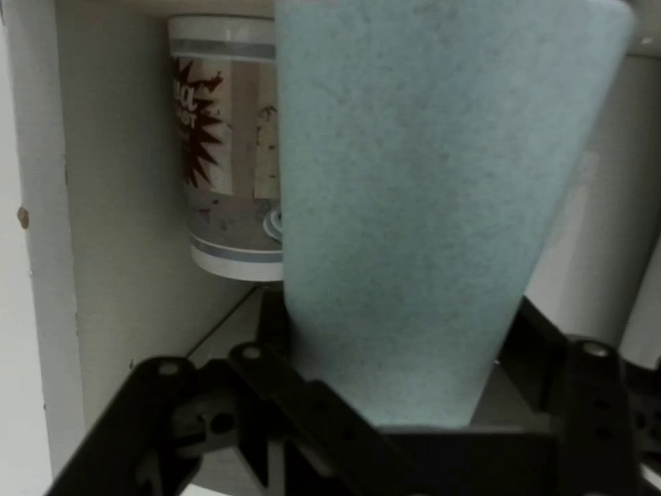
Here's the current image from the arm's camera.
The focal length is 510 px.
1. Range to the spot at pixel (x=562, y=268)?
236 mm
2. 200 mm — is the spot at pixel (x=414, y=209) closer than that to the camera? (Y/N)
Y
3. Give me the direct distance from the spot at pixel (x=562, y=268) to the spot at pixel (x=634, y=344).
42 mm
4. How far is the spot at pixel (x=389, y=464) to the spot at pixel (x=414, y=209)?
57 mm
5. Camera-to-spot at pixel (x=634, y=344) range?
212 mm
6. From the camera's point of view, how much farther is the spot at pixel (x=571, y=108) than the spot at pixel (x=321, y=462)?
24 mm
7. Which is closer to where the photo was taken from, the spot at pixel (x=389, y=464) or the spot at pixel (x=633, y=202)?
The spot at pixel (x=389, y=464)
